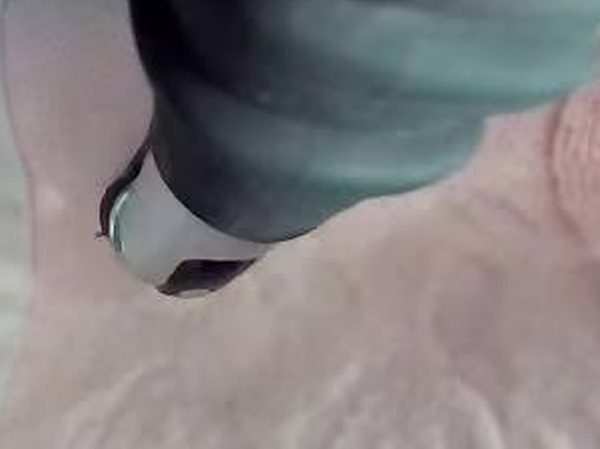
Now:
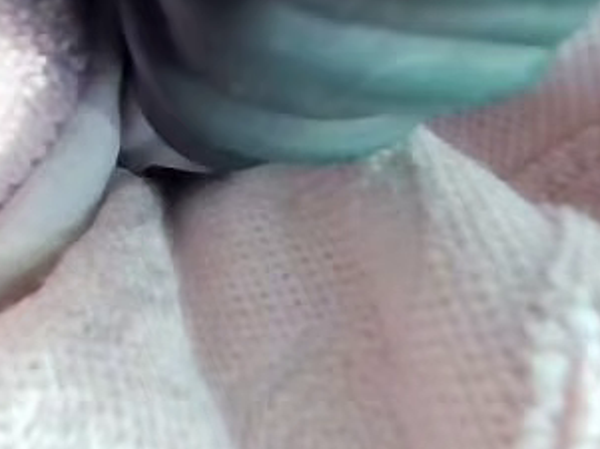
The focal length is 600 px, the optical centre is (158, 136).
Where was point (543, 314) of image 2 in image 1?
out of view
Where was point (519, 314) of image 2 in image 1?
out of view
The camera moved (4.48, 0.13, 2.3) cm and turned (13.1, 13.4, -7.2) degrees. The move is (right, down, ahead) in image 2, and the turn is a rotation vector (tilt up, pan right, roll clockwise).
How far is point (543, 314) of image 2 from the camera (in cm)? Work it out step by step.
Same point in image 1: out of view, so can't triangulate
Depth ≈ 8.3 cm
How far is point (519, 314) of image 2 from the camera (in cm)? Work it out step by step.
Same point in image 1: out of view, so can't triangulate
Depth ≈ 8.4 cm
